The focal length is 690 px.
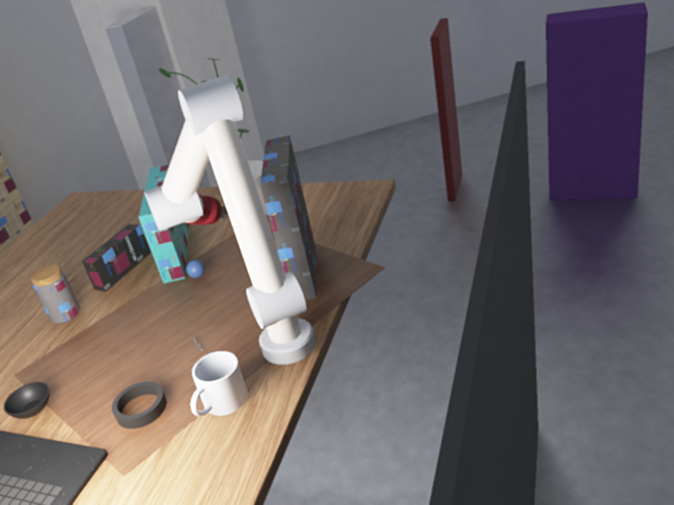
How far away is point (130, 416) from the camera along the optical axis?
119.1cm

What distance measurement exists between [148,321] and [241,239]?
405 mm

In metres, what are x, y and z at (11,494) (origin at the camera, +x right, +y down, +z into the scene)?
(-0.534, 0.398, 1.097)

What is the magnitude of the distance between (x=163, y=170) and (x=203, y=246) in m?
0.21

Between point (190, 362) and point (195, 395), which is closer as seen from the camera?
point (195, 395)

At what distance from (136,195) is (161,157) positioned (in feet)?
2.57

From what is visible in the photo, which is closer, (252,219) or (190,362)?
(252,219)

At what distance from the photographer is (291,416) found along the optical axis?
116.1 centimetres

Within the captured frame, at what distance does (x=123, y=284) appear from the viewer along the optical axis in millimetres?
1629

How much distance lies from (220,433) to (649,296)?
80.07 inches

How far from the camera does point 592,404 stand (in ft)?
7.40

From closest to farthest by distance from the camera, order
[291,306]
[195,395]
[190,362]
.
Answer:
[195,395], [291,306], [190,362]

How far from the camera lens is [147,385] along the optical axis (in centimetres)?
125.5

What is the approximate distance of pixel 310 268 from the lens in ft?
4.68

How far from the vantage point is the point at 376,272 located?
1.48 m

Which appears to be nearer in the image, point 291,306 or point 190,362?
point 291,306

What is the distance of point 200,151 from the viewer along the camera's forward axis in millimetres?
1174

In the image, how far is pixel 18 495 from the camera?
1092 millimetres

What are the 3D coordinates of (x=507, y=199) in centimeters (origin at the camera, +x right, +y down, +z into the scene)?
(28.3, -8.8, 116.3)

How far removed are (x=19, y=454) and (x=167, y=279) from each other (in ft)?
1.75

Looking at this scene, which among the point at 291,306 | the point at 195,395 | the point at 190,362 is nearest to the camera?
the point at 195,395

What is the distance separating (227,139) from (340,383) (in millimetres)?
1559

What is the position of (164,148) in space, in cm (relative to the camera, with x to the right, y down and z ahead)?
(-70.7, -42.7, 278.6)
